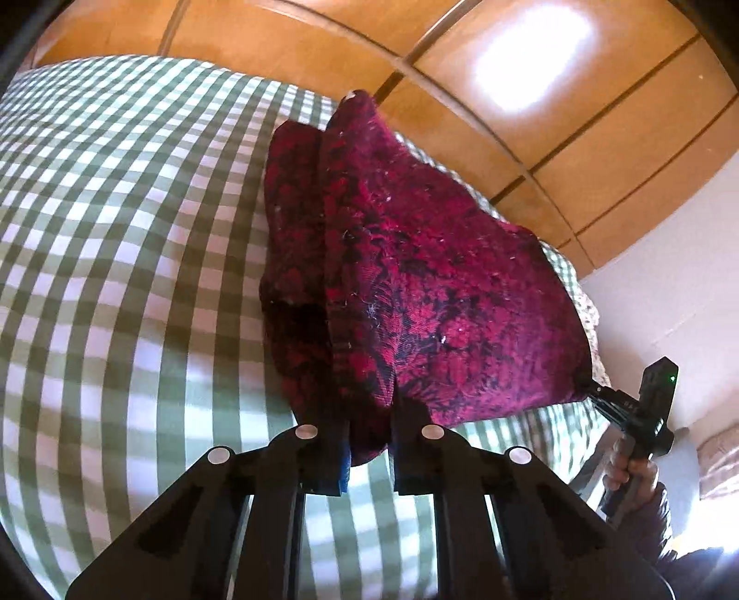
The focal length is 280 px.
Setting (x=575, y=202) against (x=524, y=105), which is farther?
(x=575, y=202)

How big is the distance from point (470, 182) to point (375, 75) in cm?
33.8

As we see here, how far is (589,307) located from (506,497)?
1124mm

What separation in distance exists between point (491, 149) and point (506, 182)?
114 millimetres

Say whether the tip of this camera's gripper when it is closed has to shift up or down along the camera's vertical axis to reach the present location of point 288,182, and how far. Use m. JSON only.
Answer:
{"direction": "up", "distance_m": 0.115}

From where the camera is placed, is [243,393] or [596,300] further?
[596,300]

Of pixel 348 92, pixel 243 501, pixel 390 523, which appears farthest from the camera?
pixel 348 92

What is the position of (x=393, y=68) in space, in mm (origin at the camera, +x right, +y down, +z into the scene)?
(43, -413, 354)

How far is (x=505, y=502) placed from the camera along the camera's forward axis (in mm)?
54

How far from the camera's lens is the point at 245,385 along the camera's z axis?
0.14 meters

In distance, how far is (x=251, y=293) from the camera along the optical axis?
0.17 m

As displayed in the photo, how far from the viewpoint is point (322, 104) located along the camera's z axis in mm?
343

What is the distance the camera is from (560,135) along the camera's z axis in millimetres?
459

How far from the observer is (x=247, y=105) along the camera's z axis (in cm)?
25.3

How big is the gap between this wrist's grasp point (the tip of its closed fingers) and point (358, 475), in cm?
7.1

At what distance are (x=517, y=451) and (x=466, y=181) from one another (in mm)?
654

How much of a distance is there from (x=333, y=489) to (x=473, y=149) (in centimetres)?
64.4

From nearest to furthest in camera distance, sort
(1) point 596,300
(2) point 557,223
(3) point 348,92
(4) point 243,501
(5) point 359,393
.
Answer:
(4) point 243,501 < (5) point 359,393 < (3) point 348,92 < (2) point 557,223 < (1) point 596,300

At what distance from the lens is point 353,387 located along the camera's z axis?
9.6cm

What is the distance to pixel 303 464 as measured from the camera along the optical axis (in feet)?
0.22

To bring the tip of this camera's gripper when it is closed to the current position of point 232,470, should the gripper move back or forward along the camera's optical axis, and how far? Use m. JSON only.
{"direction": "back", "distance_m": 0.070}

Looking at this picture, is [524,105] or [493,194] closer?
[524,105]

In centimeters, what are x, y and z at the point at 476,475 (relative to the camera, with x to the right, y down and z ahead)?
(2.7, 4.1, 5.8)

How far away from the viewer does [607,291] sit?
3.048 feet

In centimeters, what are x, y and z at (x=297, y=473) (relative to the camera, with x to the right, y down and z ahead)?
(-1.7, 4.0, 6.1)

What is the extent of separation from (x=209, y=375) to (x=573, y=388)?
0.38 metres

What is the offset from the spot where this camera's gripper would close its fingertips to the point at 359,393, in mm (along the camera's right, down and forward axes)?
(-3, -6, -35)
